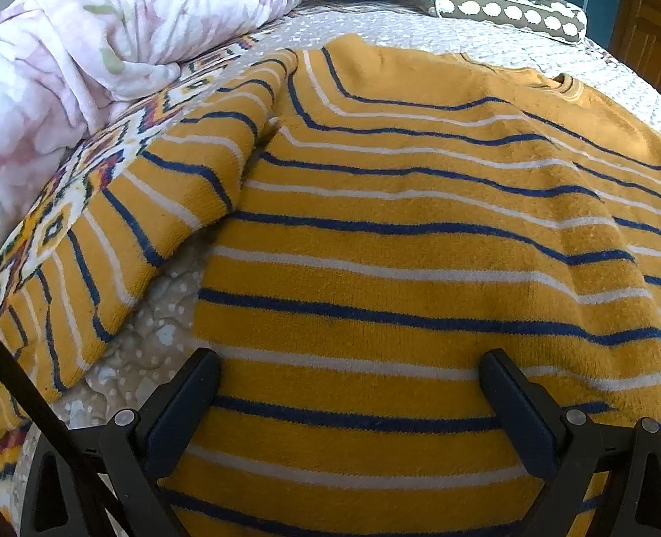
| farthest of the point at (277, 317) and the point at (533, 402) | The point at (277, 317). |
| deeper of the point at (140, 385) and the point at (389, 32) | The point at (389, 32). |
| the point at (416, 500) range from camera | 2.8 inches. |
